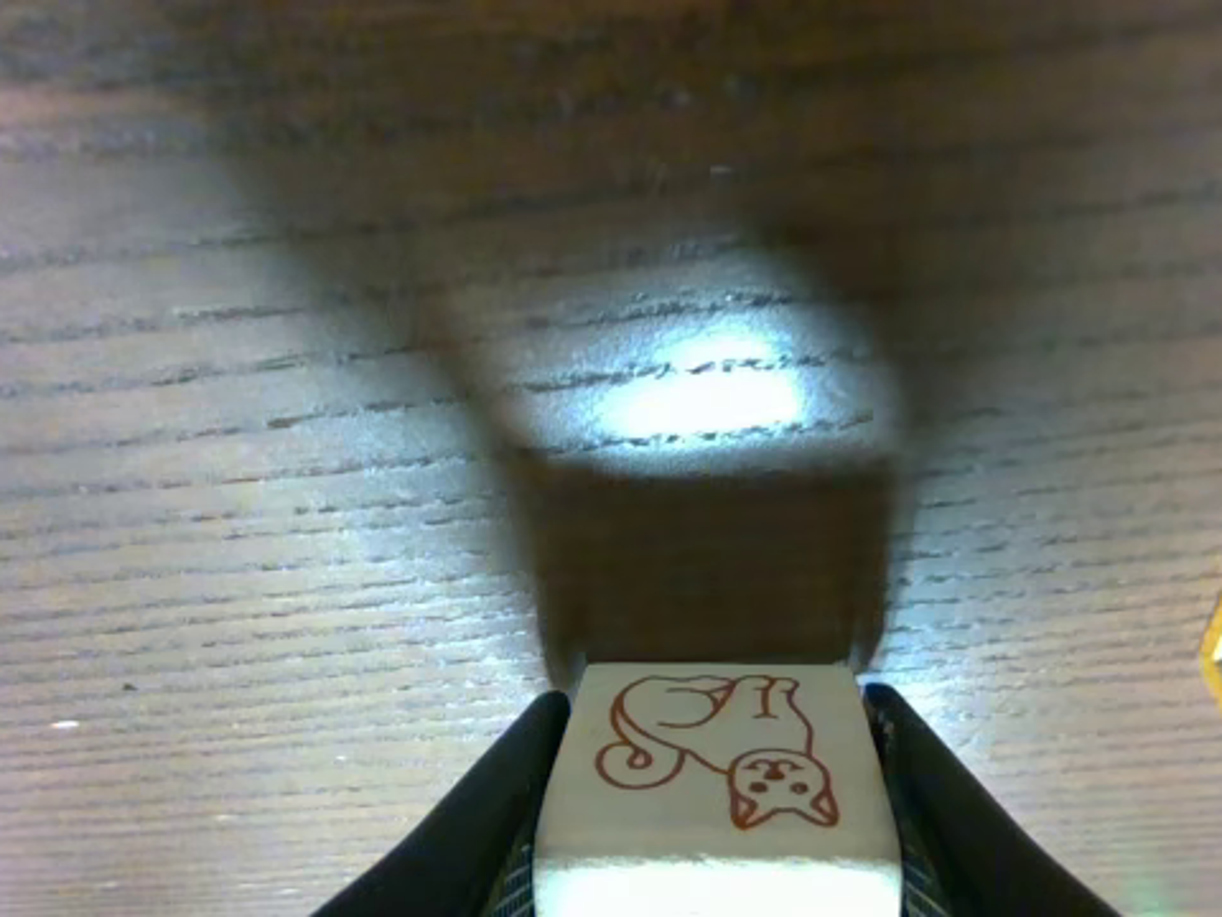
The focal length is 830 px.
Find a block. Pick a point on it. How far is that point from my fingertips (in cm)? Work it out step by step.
Where the fingertips would meet: pixel (701, 758), depth ≈ 9.5 cm
Block: pixel (714, 806), depth ≈ 7.3 cm
Ahead = object depth − fingertip depth = 7.3 − 9.5 = -2.2 cm
Right of the fingertips ≈ 0.1 cm
Down from the fingertips ≈ -0.4 cm
Straight-line distance = √(ahead² + right² + down²) = √((-2.2)² + 0.1² + (-0.4)²) = 2.2 cm
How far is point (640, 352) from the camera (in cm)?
6.7
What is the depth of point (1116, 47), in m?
0.053
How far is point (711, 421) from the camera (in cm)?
7.2
